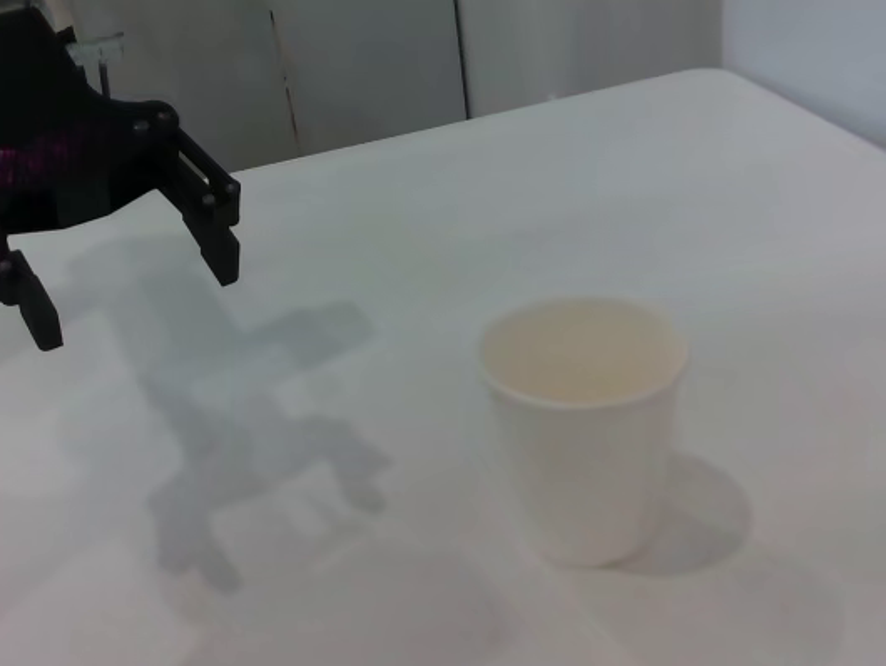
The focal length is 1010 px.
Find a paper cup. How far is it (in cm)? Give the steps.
Pixel: (582, 372)
Opposite edges: (571, 299), (626, 556)
Apparent span = sqrt((626 - 571)^2 + (556 - 299)^2) = 263 px
Real span: about 10.1 cm
Distance from the camera = focal length * real span / apparent span = 1010 * 10.1 / 263 = 38.8 cm
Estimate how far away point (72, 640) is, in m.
0.391
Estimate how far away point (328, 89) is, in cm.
207.6
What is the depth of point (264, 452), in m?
0.474
